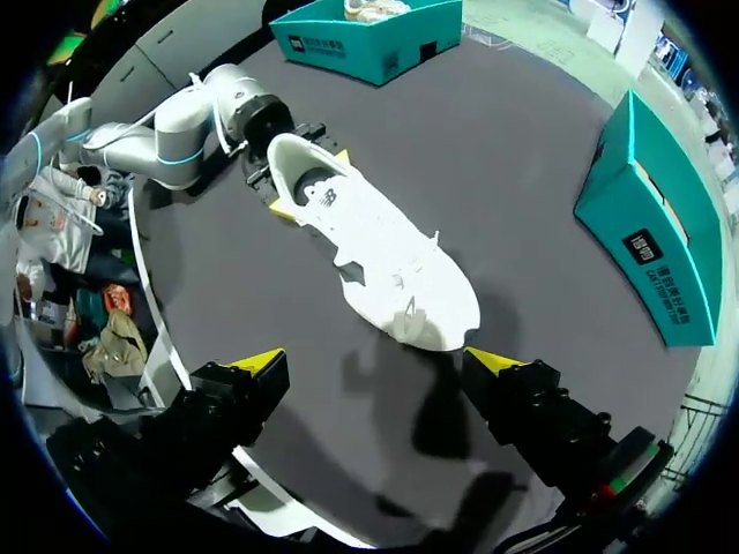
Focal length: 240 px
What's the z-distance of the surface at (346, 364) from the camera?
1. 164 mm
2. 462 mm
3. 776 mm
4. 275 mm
4
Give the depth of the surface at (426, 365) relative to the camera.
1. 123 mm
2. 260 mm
2
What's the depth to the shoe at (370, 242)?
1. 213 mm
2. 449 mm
1
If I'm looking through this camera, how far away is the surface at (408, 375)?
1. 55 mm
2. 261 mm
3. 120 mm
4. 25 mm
2
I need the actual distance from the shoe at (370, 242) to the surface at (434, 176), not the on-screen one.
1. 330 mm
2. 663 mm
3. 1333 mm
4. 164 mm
4
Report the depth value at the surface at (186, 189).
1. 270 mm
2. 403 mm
2
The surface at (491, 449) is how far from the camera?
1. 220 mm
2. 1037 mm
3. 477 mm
1
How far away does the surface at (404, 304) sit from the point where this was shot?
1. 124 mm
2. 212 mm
2
